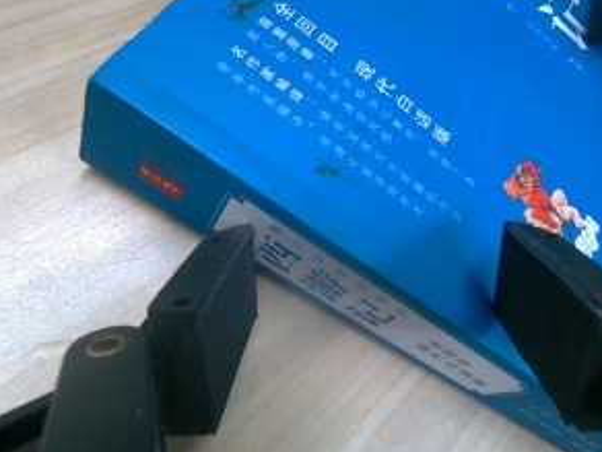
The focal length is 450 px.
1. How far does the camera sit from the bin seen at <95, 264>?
Not visible.
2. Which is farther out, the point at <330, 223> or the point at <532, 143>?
The point at <532, 143>.
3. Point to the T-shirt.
No T-shirt in view.
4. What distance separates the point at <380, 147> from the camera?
Around 3.8 inches.
